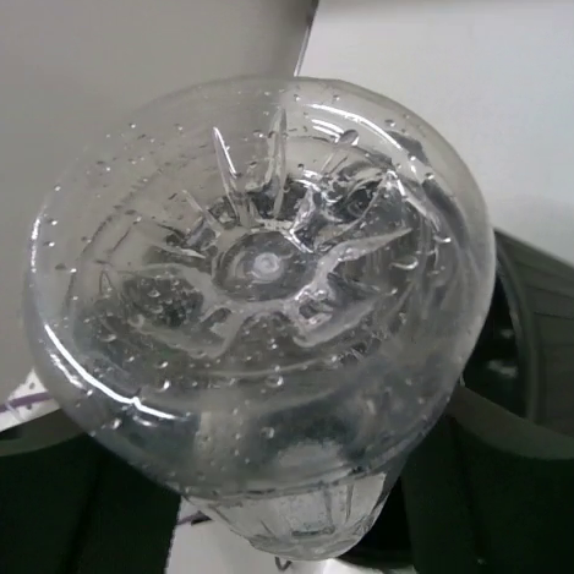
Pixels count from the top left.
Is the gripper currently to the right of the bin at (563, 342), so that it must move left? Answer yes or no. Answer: No
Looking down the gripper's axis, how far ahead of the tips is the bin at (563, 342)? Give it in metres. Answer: About 0.07 m.
